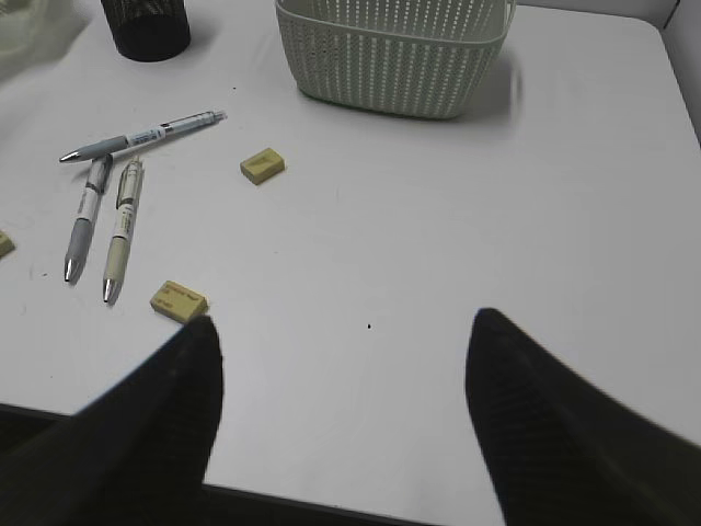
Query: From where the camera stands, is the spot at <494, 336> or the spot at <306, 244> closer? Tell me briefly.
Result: The spot at <494, 336> is in front.
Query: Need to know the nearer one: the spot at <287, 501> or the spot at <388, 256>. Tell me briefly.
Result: The spot at <287, 501> is in front.
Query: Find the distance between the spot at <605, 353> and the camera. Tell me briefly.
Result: 36.8 centimetres or so.
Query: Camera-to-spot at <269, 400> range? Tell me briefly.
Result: 34.0 centimetres or so.
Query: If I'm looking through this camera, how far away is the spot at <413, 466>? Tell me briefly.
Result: It's about 31.9 centimetres away.
